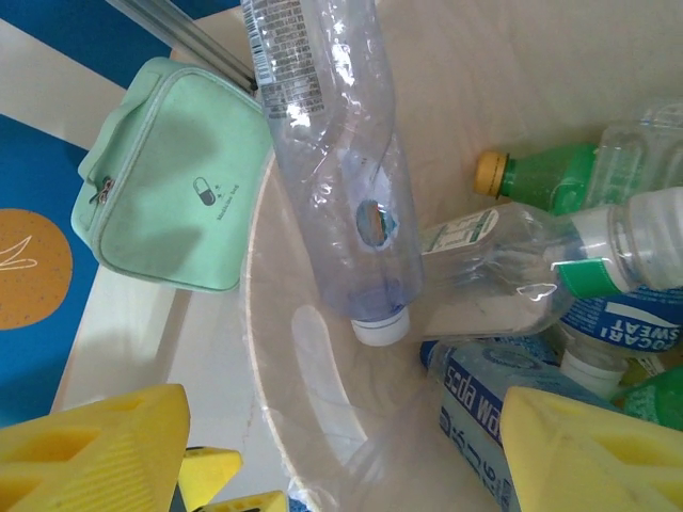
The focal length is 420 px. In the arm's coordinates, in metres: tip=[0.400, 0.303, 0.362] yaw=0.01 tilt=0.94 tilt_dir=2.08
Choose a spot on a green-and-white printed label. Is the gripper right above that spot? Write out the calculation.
Green-and-white printed label: at (467, 229)
Going straight down, the gripper lands at: (487, 400)
Error right in the image ≈ -0.004 m
Error up in the image ≈ 0.087 m
Image right, in the arm's axes = (cos(yaw), sin(yaw)) = (cos(0.01), sin(0.01)) = (1.000, 0.010)
Image up, in the arm's axes = (-sin(yaw), cos(yaw)) = (-0.010, 1.000)
Move = error right · image right + error up · image up = -0.004 · (1.000, 0.010) + 0.087 · (-0.010, 1.000) = (-0.005, 0.087) m
Goal = tip + move = (0.400, 0.303) + (-0.005, 0.087) = (0.395, 0.390) m
Distance to move = √((-0.005)² + 0.087²) = 0.087 m
Lined up (within 0.02 m)? 0.087 ≥ 0.02, so no
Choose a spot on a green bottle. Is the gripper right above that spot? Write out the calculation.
Green bottle: at (549, 180)
Going straight down, the gripper lands at: (487, 400)
Error right in the image ≈ 0.033 m
Error up in the image ≈ 0.134 m
Image right, in the arm's axes = (cos(yaw), sin(yaw)) = (cos(0.01), sin(0.01)) = (1.000, 0.010)
Image up, in the arm's axes = (-sin(yaw), cos(yaw)) = (-0.010, 1.000)
Move = error right · image right + error up · image up = 0.033 · (1.000, 0.010) + 0.134 · (-0.010, 1.000) = (0.032, 0.134) m
Goal = tip + move = (0.400, 0.303) + (0.032, 0.134) = (0.432, 0.437) m
Distance to move = √(0.032² + 0.134²) = 0.138 m
Lined up (within 0.02 m)? 0.138 ≥ 0.02, so no
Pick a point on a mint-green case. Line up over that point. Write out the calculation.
Mint-green case: at (172, 170)
Going straight down, the gripper lands at: (487, 400)
Error right in the image ≈ -0.340 m
Error up in the image ≈ 0.245 m
Image right, in the arm's axes = (cos(yaw), sin(yaw)) = (cos(0.01), sin(0.01)) = (1.000, 0.010)
Image up, in the arm's axes = (-sin(yaw), cos(yaw)) = (-0.010, 1.000)
Move = error right · image right + error up · image up = -0.340 · (1.000, 0.010) + 0.245 · (-0.010, 1.000) = (-0.342, 0.242) m
Goal = tip + move = (0.400, 0.303) + (-0.342, 0.242) = (0.058, 0.545) m
Distance to move = √((-0.342)² + 0.242²) = 0.419 m
Lined up before moving (within 0.02 m)? 0.419 ≥ 0.02, so no
